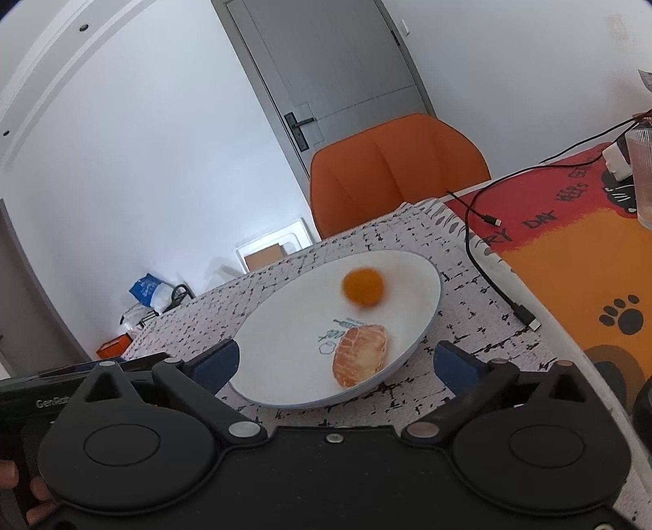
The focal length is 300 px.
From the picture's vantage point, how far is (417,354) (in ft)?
0.732

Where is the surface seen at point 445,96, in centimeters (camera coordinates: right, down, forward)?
(55.0, -85.6, 126.8)

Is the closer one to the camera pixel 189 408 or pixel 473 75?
pixel 189 408

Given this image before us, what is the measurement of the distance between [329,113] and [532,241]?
1.498 m

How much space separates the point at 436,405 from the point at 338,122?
5.331 ft

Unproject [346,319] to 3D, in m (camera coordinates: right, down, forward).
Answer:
(0.011, 0.050, 0.299)

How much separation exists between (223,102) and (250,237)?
83.6 cm

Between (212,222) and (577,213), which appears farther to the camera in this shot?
(212,222)

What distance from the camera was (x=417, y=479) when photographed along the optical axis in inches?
1.66

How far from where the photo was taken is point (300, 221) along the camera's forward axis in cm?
175.1

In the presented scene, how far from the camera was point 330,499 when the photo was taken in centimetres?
3.9

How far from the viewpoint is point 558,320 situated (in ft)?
0.601

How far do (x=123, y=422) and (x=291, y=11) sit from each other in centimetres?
191.4

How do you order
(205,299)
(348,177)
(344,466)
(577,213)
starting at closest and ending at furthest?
(344,466), (577,213), (205,299), (348,177)

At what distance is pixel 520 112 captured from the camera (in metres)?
0.768

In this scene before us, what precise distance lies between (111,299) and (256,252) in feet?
4.491

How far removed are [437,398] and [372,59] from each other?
1.736 metres

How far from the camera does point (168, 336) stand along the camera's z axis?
1.555 ft

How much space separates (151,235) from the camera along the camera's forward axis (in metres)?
1.776

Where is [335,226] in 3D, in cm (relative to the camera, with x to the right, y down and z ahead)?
(0.1, -9.9, 71.6)

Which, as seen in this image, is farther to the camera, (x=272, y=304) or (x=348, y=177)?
(x=348, y=177)

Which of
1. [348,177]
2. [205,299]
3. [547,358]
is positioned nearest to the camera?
[547,358]

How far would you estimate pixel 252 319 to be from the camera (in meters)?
0.315
